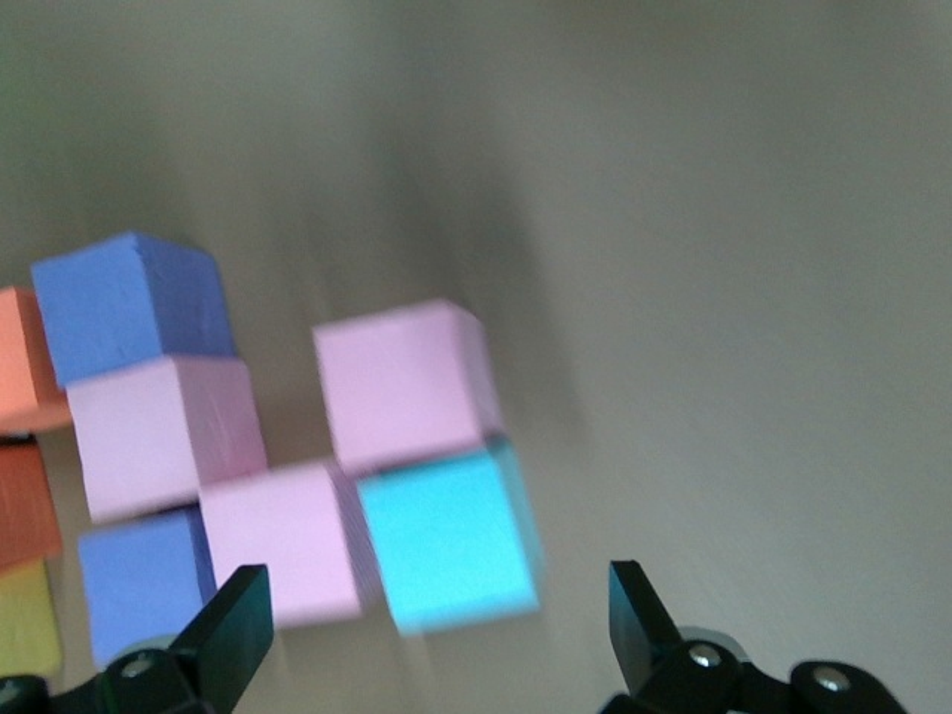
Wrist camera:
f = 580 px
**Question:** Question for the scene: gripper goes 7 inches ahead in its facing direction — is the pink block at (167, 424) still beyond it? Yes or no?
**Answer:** No

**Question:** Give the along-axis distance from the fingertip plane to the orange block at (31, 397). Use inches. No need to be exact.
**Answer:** 4 inches

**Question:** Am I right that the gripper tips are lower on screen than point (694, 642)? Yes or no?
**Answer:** No

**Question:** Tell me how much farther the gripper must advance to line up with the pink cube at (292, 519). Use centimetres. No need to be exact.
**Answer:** 8 centimetres

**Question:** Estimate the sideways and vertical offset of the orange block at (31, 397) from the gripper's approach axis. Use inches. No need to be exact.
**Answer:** 8 inches to the left and 1 inch up

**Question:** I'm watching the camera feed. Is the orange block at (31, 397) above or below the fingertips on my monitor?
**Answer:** Above

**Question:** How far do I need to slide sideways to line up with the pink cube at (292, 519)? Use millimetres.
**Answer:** 69 millimetres to the left

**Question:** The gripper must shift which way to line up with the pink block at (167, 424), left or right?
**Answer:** Left

